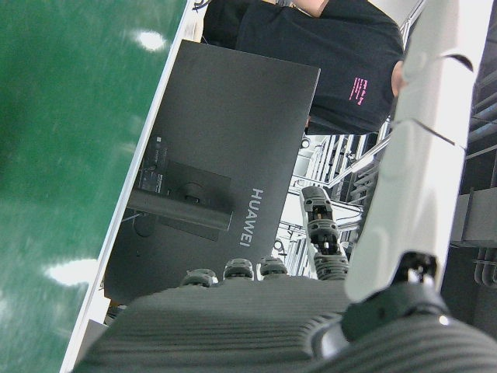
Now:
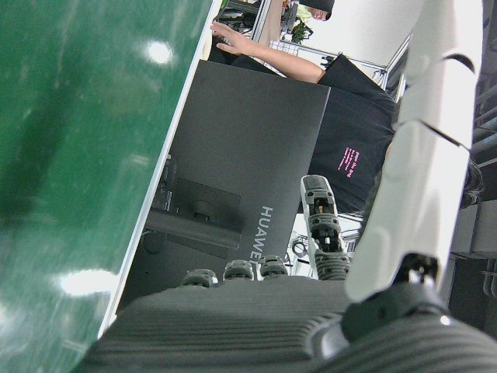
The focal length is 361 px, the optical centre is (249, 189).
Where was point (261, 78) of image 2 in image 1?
[251, 60]
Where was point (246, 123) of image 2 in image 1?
[236, 105]
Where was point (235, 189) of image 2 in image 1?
[225, 172]
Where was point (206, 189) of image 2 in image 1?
[196, 172]
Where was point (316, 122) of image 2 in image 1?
[305, 104]
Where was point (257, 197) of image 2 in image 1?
[247, 180]
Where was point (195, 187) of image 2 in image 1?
[185, 170]
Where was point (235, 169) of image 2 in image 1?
[225, 152]
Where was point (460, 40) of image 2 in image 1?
moved
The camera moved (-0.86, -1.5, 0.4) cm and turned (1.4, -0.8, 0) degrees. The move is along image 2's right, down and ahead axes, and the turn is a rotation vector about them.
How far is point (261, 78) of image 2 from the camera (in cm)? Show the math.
Same point in image 1: (251, 60)
Lens distortion: small
With the camera's turn undone = (251, 60) rotated by (-1.4, 0.8, 0) degrees = (256, 70)
Parallax in y = 70 - 78 = -8 px, too small to triangulate
Estimated depth: about 59.7 cm
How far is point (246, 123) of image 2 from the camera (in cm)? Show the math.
Same point in image 1: (236, 105)
Lens distortion: small
With the camera's turn undone = (236, 105) rotated by (-1.4, 0.8, 0) degrees = (241, 114)
Parallax in y = 114 - 123 = -9 px, too small to triangulate
Estimated depth: about 61.2 cm
